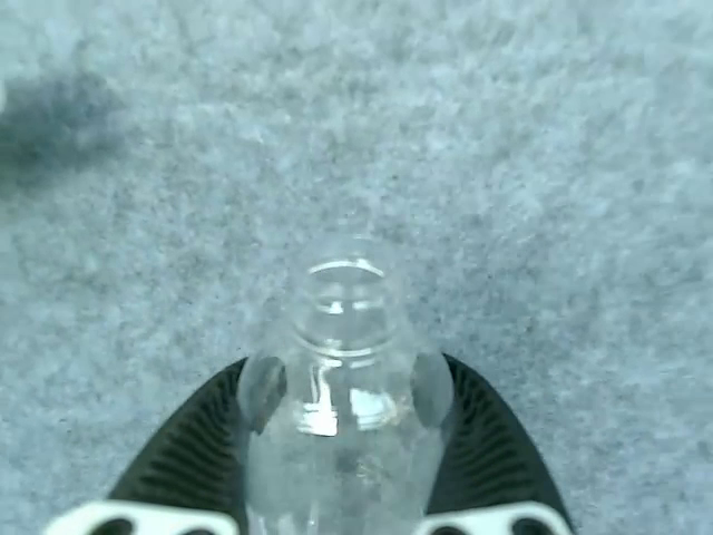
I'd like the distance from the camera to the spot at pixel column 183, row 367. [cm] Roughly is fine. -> Depth: 14 centimeters.
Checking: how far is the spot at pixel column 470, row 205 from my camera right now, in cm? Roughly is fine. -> About 12 centimeters from the camera.
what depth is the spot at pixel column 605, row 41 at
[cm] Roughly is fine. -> Looks like 11 centimeters.
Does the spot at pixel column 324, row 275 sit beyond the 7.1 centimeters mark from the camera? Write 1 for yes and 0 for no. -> 1
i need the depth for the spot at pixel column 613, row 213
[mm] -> That's 122 millimeters.
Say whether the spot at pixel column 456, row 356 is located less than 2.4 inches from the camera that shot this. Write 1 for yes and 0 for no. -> 0
